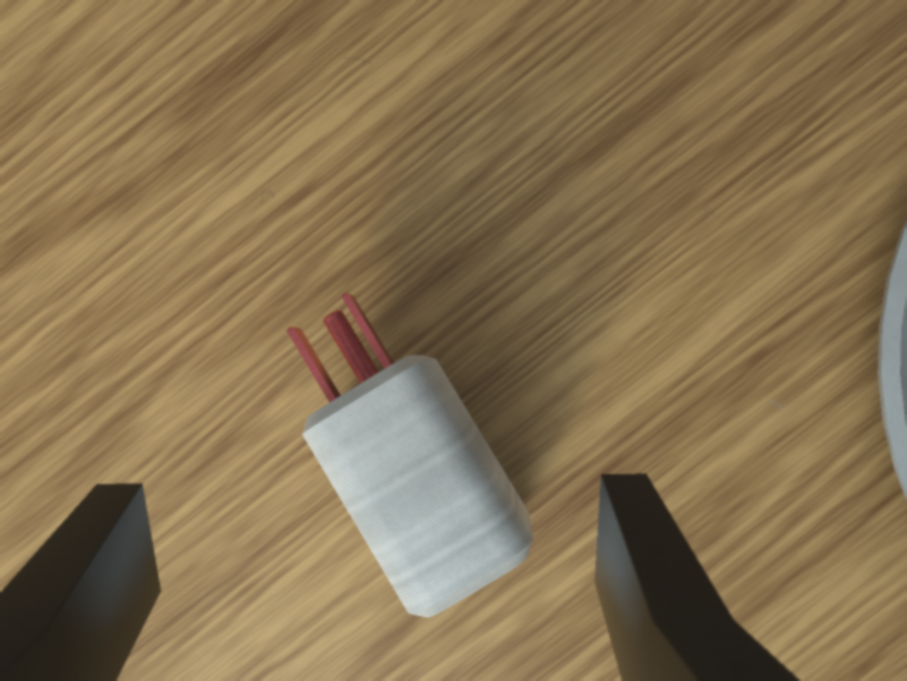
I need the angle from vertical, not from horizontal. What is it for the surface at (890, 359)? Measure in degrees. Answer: 90
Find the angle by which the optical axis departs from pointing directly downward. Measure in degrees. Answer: 4
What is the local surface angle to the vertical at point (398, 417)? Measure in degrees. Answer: 90
